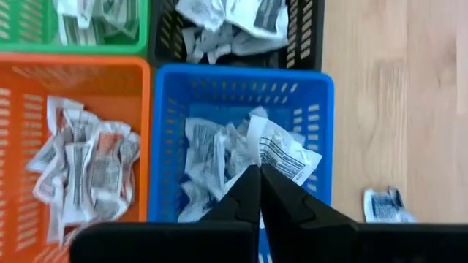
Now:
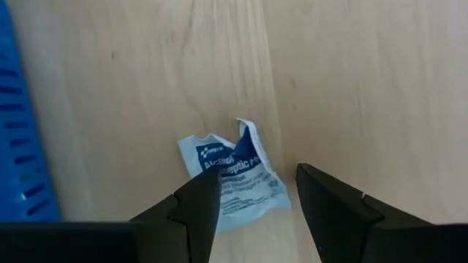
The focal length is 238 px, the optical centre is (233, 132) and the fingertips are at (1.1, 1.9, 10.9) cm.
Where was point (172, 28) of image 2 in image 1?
[363, 137]
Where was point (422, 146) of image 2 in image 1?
out of view
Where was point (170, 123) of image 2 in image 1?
[355, 181]
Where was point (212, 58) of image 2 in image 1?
[379, 154]
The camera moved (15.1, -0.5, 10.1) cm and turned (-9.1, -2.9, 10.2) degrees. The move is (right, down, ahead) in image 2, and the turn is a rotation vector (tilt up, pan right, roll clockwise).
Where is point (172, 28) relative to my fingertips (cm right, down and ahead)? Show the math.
In image 1: (363, 137)
Lens distortion: small
Corrected for the turn = (363, 137) rotated by (9.1, 2.9, -10.2) degrees = (377, 73)
Parallax in x = 377 - 172 = 205 px
Pixels from centre = 377 - 233 = 144 px
Depth = (focal length * move right - pixels from centre * move ahead) / parallax = (238 * 15.1 - 144 * 10.1) / 205 = (3593.8 - 1454.4) / 205 = 2139.4 / 205 = 10.4 cm
Right of the camera = (x - centre x) * depth / focal length = (172 - 233) * 10.4 / 238 = -2.7 cm
Down from the camera = (y - centre y) * depth / focal length = (28 - 132) * 10.4 / 238 = -4.5 cm
Offset = (right, down, depth) - fingertips = (-2.7, -4.5, 10.4) - (1.1, 1.9, 10.9) = (-3.8, -6.4, -0.5) cm
Would the fingertips close on that exact spot? no
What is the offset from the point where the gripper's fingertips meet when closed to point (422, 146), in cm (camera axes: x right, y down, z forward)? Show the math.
In image 1: out of view, so can't triangulate
Depth ≈ 10.7 cm
Right of the camera = (x - centre x) * depth / focal length = (422 - 233) * 10.7 / 238 = 8.5 cm
Down from the camera = (y - centre y) * depth / focal length = (146 - 132) * 10.7 / 238 = 0.6 cm
Offset = (right, down, depth) - fingertips = (8.5, 0.6, 10.7) - (1.1, 1.9, 10.9) = (7.4, -1.3, -0.2) cm
Would the fingertips close on that exact spot? no
